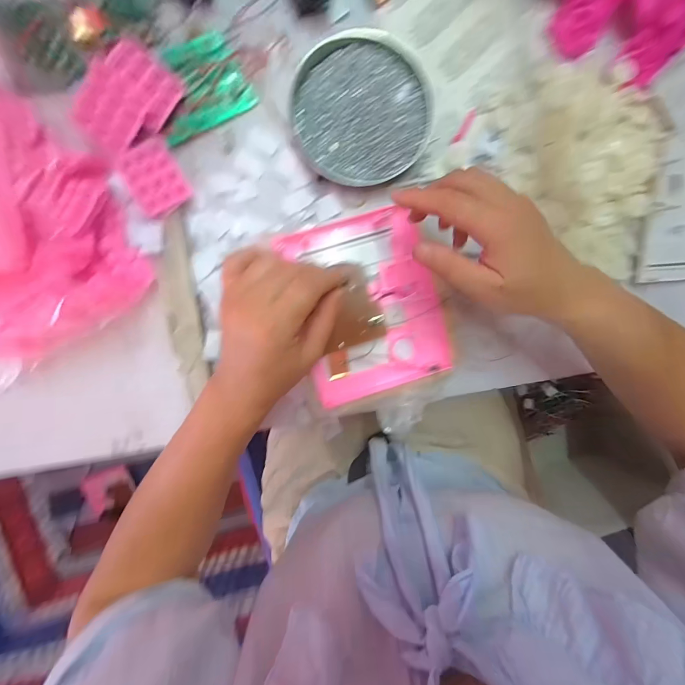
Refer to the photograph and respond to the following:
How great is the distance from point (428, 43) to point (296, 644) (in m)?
0.516

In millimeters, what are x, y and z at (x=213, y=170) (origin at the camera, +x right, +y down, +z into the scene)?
(-130, -173, 318)

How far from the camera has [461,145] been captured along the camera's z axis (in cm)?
33.3

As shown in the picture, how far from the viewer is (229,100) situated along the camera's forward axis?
312 mm

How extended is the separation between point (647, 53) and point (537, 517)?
459mm

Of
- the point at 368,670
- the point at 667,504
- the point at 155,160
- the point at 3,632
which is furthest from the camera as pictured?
the point at 3,632

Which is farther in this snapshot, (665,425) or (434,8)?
(434,8)

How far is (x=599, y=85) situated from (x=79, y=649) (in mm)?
645

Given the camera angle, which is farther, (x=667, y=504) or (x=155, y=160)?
(x=155, y=160)

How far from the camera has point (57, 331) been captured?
273mm

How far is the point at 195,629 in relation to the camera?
210 mm

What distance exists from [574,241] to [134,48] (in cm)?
46.2

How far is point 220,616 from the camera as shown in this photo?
0.227 metres

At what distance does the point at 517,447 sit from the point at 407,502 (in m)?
0.270

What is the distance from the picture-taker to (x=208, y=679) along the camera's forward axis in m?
0.189

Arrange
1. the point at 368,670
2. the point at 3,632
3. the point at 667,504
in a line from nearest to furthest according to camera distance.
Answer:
1. the point at 368,670
2. the point at 667,504
3. the point at 3,632

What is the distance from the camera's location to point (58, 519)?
1022mm

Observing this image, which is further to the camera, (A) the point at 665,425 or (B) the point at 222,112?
(B) the point at 222,112

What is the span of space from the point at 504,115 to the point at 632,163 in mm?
137

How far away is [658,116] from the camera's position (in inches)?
12.65

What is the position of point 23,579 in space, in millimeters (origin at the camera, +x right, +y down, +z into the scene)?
(-926, 688, 919)

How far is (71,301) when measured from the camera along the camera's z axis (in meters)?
0.254

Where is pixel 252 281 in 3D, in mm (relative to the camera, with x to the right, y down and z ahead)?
(-64, -44, 227)
